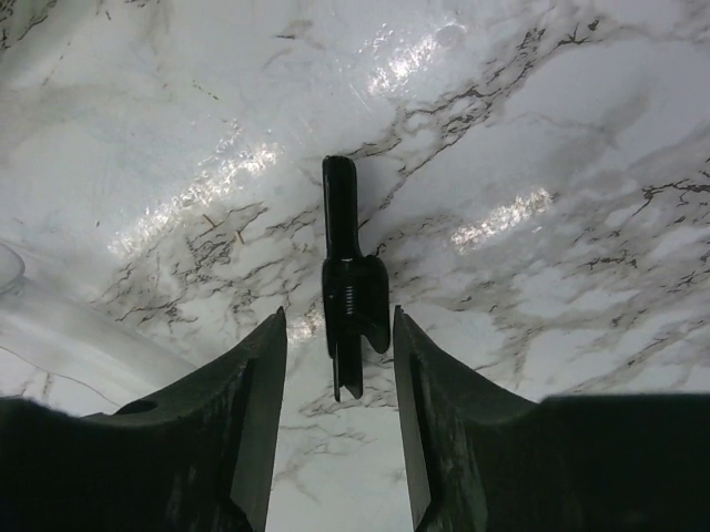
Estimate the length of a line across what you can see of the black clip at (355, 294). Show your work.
True size ≈ 9.5 cm
Opposite edges: (345, 157), (362, 380)
Apparent size = √((362 - 345)² + (380 - 157)²) = 224 px
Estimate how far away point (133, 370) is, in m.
0.208
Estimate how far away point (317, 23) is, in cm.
15.9
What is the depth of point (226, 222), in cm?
18.4
